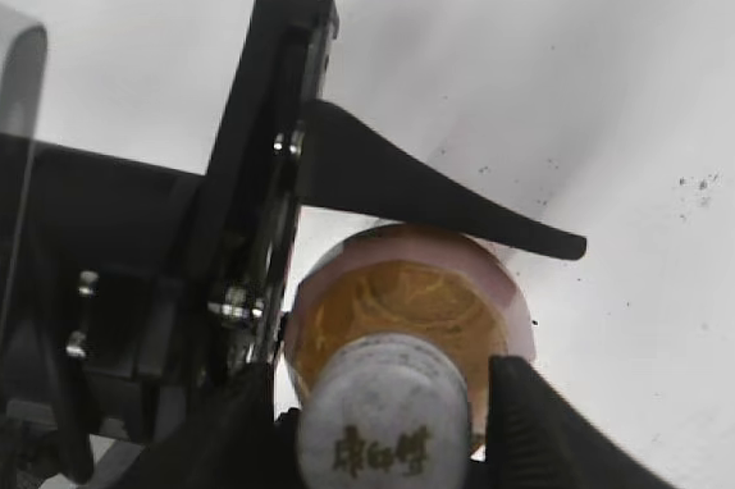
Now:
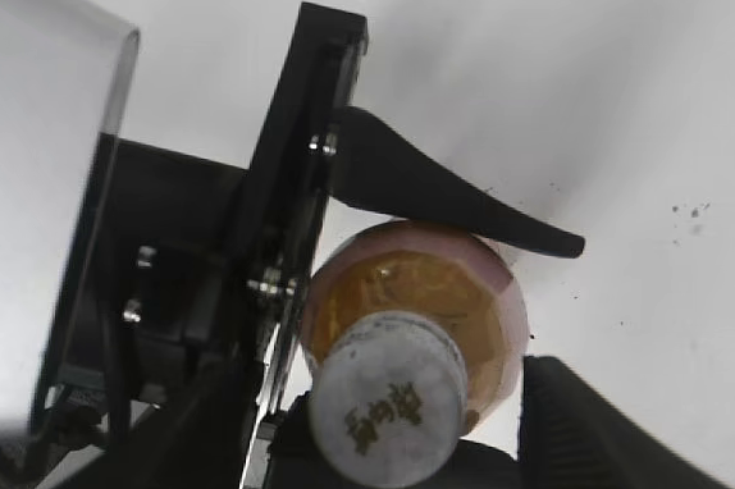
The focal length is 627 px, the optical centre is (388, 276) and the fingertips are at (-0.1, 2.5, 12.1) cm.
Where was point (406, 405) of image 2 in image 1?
[405, 445]
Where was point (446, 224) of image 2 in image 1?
[431, 227]
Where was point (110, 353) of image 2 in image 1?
[58, 389]
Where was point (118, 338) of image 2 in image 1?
[65, 372]
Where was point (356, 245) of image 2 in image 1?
[346, 252]
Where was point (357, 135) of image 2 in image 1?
[326, 133]
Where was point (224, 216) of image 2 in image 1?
[178, 232]
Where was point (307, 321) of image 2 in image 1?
[292, 335]
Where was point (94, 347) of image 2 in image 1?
[38, 382]
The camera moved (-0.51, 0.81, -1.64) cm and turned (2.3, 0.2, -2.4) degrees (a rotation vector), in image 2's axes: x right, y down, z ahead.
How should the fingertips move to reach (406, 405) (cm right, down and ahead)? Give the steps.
Same point in image 1: (405, 445)
Lens distortion: small
Without the rotation = (405, 445) rotated by (-2.3, -0.2, 2.4) degrees = (395, 473)
Parallax in y = 473 - 405 = 68 px
Pixels from centre = 473 - 276 = 197 px
Depth = (focal length * move down - pixels from centre * move ahead) / parallax = (627 * 0.81 - 197 * (-1.64)) / 68 = (507.87 - (-323.08)) / 68 = 830.95 / 68 = 12.2 cm
Right of the camera = (x - centre x) * depth / focal length = (406 - 388) * 12.2 / 627 = 0.4 cm
Down from the camera = (y - centre y) * depth / focal length = (405 - 276) * 12.2 / 627 = 2.5 cm
Offset = (right, down, depth) - fingertips = (0.4, 2.5, 12.2) - (-0.1, 2.5, 12.1) = (0.5, 0.0, 0.1) cm
Between the fingers? yes
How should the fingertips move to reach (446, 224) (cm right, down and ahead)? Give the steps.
Same point in image 1: (431, 227)
Lens distortion: small
Without the rotation = (431, 227) rotated by (-2.3, -0.2, 2.4) degrees = (430, 254)
Parallax in y = 254 - 224 = 30 px
Pixels from centre = 254 - 276 = -22 px
Depth = (focal length * move down - pixels from centre * move ahead) / parallax = (627 * 0.81 - (-22) * (-1.64)) / 30 = (507.87 - 36.08) / 30 = 471.79 / 30 = 15.7 cm
Right of the camera = (x - centre x) * depth / focal length = (446 - 388) * 15.7 / 627 = 1.5 cm
Down from the camera = (y - centre y) * depth / focal length = (224 - 276) * 15.7 / 627 = -1.3 cm
Offset = (right, down, depth) - fingertips = (1.5, -1.3, 15.7) - (-0.1, 2.5, 12.1) = (1.6, -3.8, 3.6) cm
Between the fingers? no
